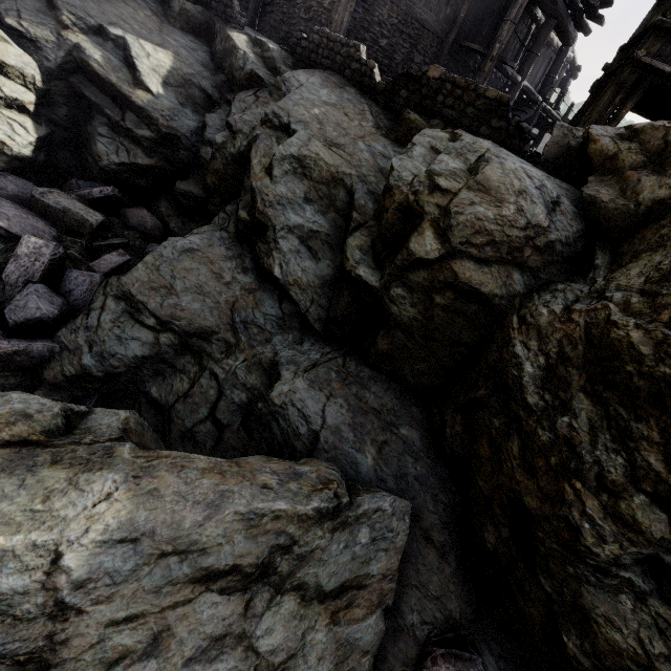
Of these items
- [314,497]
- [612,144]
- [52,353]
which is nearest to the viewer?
[314,497]

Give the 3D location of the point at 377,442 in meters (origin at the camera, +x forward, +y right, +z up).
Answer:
(4.53, 0.57, -1.45)

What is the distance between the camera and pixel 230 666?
96.9 inches

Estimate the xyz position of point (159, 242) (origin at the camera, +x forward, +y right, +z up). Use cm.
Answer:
(809, -424, 224)

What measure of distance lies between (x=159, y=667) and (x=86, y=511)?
1.15 metres

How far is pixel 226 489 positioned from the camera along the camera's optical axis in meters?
2.72

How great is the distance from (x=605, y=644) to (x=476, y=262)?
366 centimetres

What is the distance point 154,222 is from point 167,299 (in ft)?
11.7

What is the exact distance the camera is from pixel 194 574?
8.04 ft

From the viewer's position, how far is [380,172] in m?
6.32

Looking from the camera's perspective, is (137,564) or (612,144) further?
(612,144)

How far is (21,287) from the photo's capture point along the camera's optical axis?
5602 mm

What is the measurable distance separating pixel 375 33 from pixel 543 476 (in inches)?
544

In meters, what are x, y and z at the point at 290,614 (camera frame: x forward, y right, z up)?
(2.81, -0.37, -2.34)

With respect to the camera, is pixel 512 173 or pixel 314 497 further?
pixel 512 173

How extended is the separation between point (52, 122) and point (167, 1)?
14.6 feet

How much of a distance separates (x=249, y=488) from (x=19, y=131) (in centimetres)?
895

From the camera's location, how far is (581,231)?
13.6 feet

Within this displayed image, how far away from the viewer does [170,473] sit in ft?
8.76

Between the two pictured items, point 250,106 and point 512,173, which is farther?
point 250,106

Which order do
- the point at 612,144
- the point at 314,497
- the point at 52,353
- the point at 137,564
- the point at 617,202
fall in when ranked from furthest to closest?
the point at 52,353 > the point at 612,144 > the point at 617,202 > the point at 314,497 > the point at 137,564

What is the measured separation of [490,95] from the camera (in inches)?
238

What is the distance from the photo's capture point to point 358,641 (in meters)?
3.18
